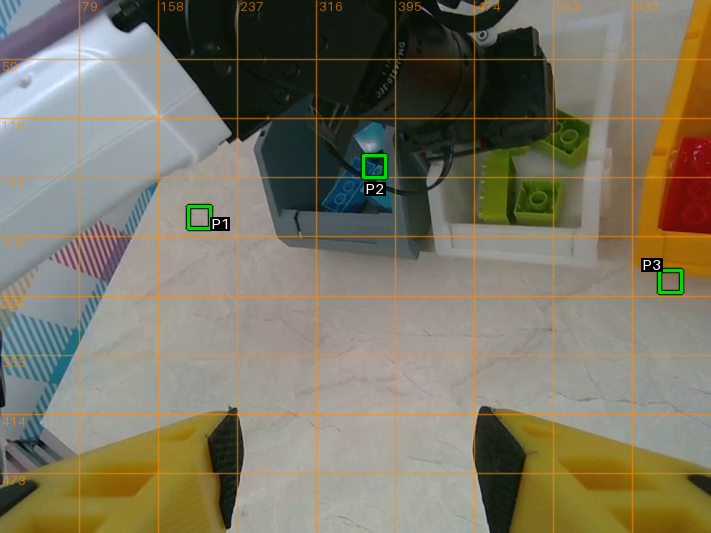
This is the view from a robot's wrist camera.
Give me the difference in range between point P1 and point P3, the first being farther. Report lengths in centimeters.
31.8 centimeters.
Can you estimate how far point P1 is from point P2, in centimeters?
29.5 centimeters.
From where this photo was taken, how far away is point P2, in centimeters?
44.8 centimeters.
